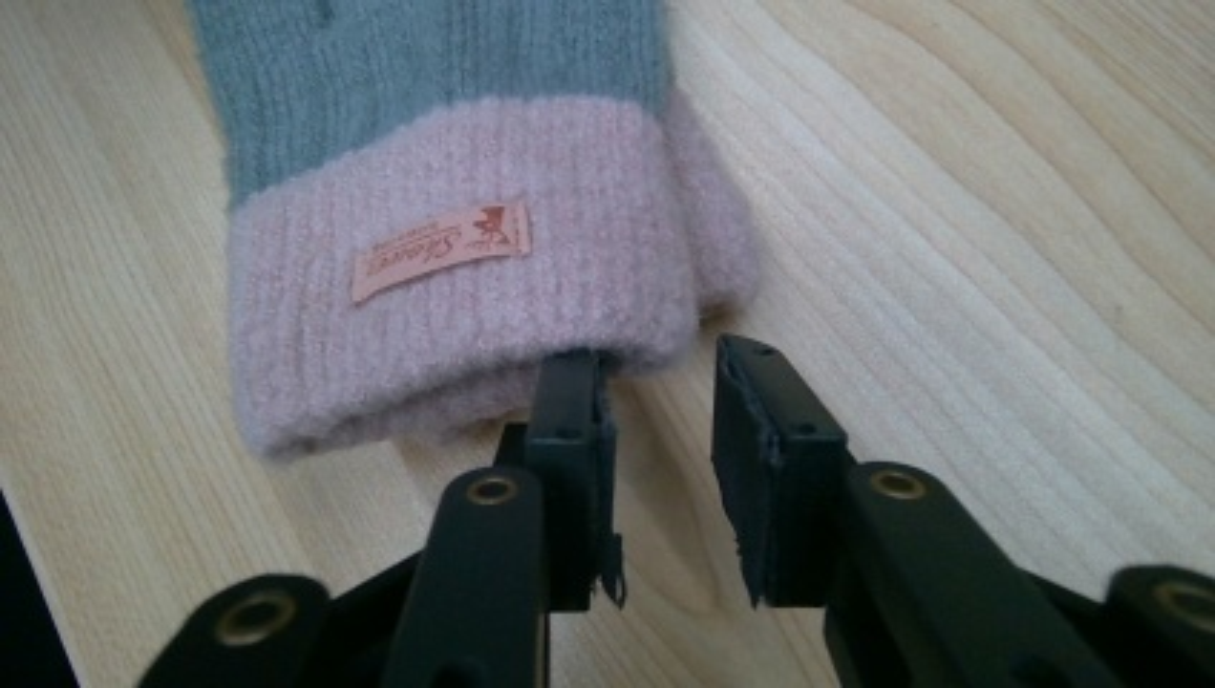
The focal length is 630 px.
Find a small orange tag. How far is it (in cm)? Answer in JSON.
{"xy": [471, 236], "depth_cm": 11.0}
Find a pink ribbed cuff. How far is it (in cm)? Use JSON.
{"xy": [411, 362], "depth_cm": 10.3}
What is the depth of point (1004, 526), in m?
0.12
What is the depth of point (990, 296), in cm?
13.0
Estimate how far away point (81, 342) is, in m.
0.15
